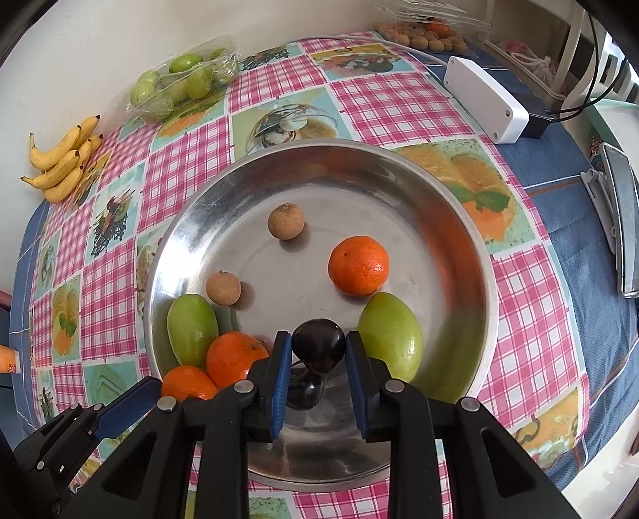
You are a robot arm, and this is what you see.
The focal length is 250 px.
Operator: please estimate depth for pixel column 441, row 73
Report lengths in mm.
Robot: 239 mm.
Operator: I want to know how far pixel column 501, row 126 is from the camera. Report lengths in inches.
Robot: 6.8 in.
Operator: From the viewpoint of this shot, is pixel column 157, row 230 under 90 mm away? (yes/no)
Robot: No.
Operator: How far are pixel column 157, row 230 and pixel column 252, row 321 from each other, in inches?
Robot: 5.6 in.
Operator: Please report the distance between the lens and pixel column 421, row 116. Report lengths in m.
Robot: 0.214 m.
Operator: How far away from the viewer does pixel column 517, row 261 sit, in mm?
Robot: 152 mm.
